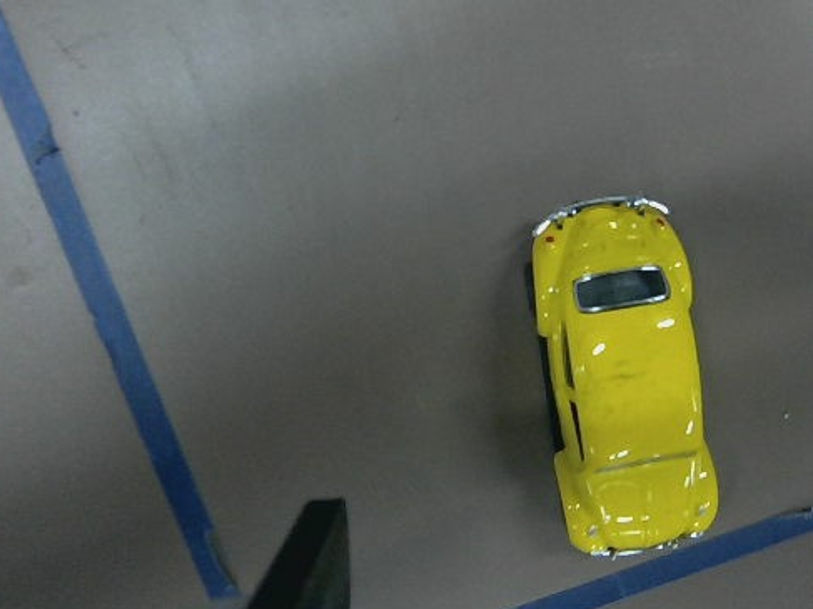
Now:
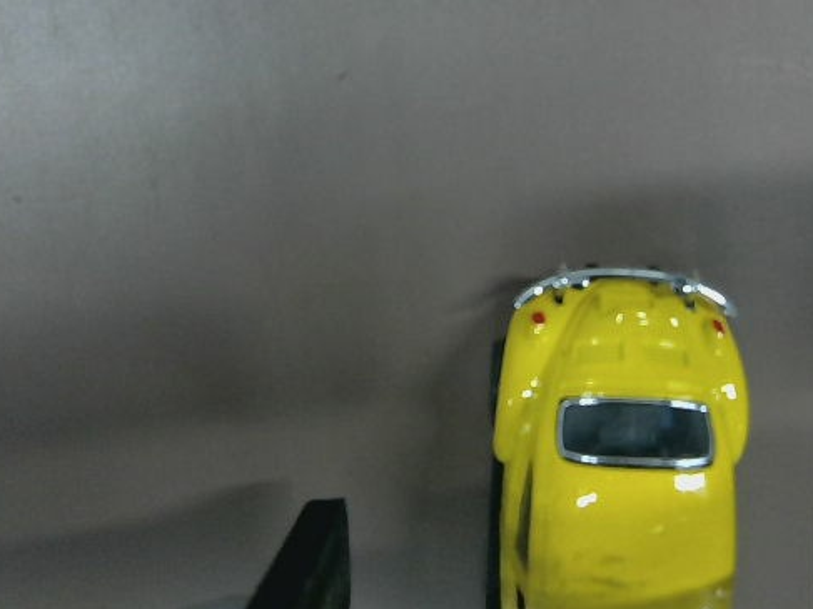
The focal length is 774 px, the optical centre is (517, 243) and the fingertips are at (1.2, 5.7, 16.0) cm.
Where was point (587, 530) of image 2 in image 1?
[603, 349]
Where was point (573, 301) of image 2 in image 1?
[569, 225]
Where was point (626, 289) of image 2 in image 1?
[600, 211]
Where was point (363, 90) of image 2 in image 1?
[410, 118]
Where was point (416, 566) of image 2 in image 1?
[502, 424]
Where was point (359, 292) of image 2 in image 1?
[431, 252]
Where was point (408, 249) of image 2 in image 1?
[456, 217]
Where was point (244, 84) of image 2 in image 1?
[332, 135]
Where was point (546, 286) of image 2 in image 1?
[551, 219]
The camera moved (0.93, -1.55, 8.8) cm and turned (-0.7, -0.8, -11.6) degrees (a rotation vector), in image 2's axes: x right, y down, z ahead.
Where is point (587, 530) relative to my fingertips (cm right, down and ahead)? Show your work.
In image 1: (603, 349)
Lens distortion: small
Without the rotation = (603, 349) rotated by (0.7, 0.8, 11.6) degrees = (592, 356)
Shift in y = 356 - 530 = -174 px
Pixels from centre = 356 - 243 = 113 px
Depth = (focal length * move down - pixels from centre * move ahead) / shift = (774 * (-1.55) - 113 * 8.8) / (-174) = (-1199.7 - 994.4) / (-174) = -2194.1 / (-174) = 12.6 cm
Right of the camera = (x - centre x) * depth / focal length = (587 - 517) * 12.6 / 774 = 1.1 cm
Down from the camera = (y - centre y) * depth / focal length = (530 - 243) * 12.6 / 774 = 4.7 cm
From the fingertips = (right, down, depth) - fingertips = (1.1, 4.7, 12.6) - (1.2, 5.7, 16.0) = (-0.1, -1.0, -3.4) cm
Between the fingers? maybe
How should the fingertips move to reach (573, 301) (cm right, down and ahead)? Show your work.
In image 1: (569, 225)
Lens distortion: small
Without the rotation = (569, 225) rotated by (0.7, 0.8, 11.6) degrees = (583, 228)
Shift in y = 228 - 301 = -73 px
Pixels from centre = 228 - 243 = -15 px
Depth = (focal length * move down - pixels from centre * move ahead) / shift = (774 * (-1.55) - (-15) * 8.8) / (-73) = (-1199.7 - (-132)) / (-73) = -1067.7 / (-73) = 14.6 cm
Right of the camera = (x - centre x) * depth / focal length = (573 - 517) * 14.6 / 774 = 1.1 cm
Down from the camera = (y - centre y) * depth / focal length = (301 - 243) * 14.6 / 774 = 1.1 cm
From the fingertips = (right, down, depth) - fingertips = (1.1, 1.1, 14.6) - (1.2, 5.7, 16.0) = (-0.1, -4.6, -1.4) cm
Between the fingers? no
